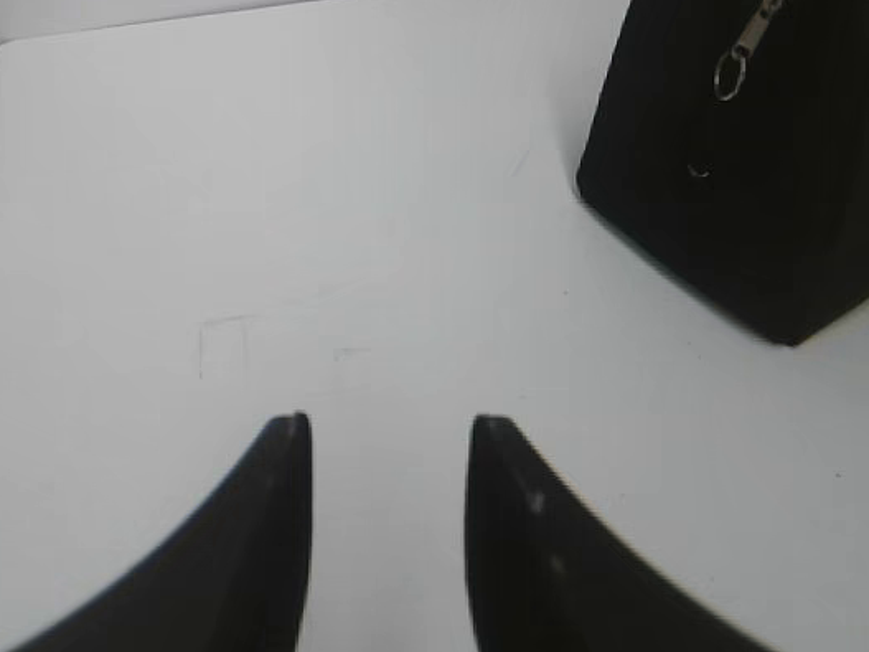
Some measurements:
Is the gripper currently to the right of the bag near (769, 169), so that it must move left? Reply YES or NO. NO
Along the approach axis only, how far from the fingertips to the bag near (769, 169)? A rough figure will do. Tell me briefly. 26 centimetres in the pointing direction.
